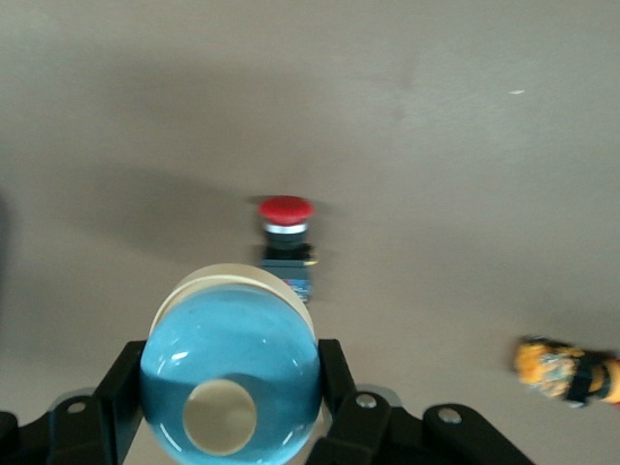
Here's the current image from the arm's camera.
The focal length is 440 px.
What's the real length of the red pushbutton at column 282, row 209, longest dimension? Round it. Estimated 0.04 m.
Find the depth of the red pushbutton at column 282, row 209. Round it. The red pushbutton at column 282, row 209 sits about 0.30 m away.
